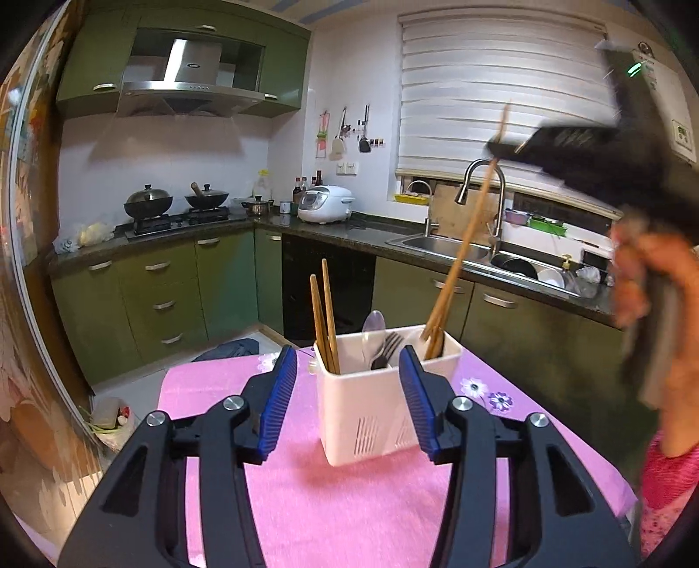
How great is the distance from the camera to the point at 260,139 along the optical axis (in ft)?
6.306

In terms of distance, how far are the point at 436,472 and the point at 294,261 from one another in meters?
1.246

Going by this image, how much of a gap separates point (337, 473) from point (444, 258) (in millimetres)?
826

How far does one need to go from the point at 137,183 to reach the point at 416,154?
180.4 centimetres

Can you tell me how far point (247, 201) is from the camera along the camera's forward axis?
177.1 cm

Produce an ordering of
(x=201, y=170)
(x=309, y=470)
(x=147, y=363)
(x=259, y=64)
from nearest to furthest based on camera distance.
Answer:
1. (x=309, y=470)
2. (x=147, y=363)
3. (x=259, y=64)
4. (x=201, y=170)

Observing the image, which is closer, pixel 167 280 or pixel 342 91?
pixel 167 280

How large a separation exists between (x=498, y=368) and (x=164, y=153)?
221.5cm

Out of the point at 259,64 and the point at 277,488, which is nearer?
the point at 277,488

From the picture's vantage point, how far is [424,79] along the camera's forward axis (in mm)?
1242

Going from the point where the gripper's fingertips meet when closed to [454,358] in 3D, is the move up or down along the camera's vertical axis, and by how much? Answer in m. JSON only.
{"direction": "down", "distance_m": 0.035}

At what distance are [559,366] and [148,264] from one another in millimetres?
1809

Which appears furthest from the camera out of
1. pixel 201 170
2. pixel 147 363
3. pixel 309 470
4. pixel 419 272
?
pixel 201 170

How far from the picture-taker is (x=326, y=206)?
139.2 centimetres

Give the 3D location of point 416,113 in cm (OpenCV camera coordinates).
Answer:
(42.7, -105.4, 135.3)

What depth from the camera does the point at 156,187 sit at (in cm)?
139.1

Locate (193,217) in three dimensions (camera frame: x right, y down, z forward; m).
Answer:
(-0.944, -0.428, 1.429)

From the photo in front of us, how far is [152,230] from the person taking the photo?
1.178 metres

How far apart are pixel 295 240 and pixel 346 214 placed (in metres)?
0.354

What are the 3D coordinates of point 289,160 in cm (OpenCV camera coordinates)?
(-44.1, -97.5, 188.3)

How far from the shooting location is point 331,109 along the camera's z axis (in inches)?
64.06

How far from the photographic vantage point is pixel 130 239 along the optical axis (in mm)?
1042

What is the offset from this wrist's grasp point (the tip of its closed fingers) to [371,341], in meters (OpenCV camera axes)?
(0.027, 0.022, 0.147)

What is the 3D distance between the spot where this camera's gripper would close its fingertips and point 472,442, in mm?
81

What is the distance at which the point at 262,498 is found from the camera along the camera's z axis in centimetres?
21.8

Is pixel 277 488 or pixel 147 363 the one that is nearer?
pixel 277 488

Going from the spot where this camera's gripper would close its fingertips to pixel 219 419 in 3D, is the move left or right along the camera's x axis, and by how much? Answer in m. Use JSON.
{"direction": "left", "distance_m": 0.037}
